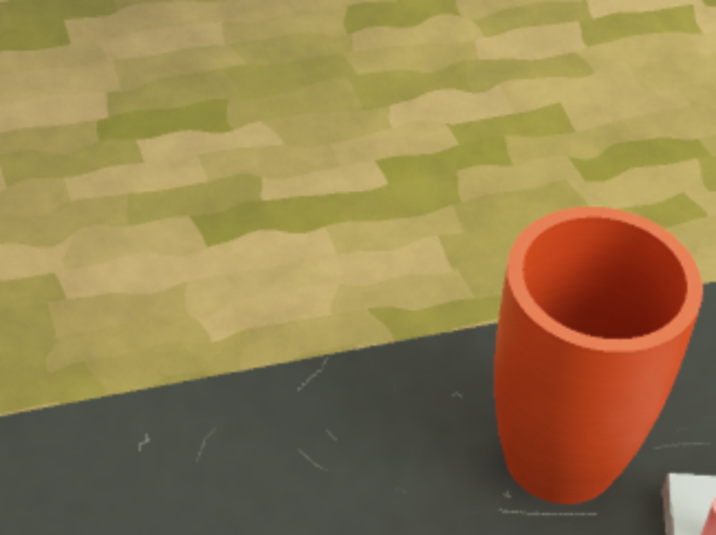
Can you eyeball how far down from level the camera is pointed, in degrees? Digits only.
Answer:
47
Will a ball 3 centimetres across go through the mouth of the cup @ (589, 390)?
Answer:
yes
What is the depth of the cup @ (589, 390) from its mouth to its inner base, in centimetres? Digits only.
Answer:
9
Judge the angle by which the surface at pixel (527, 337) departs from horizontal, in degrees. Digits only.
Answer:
90
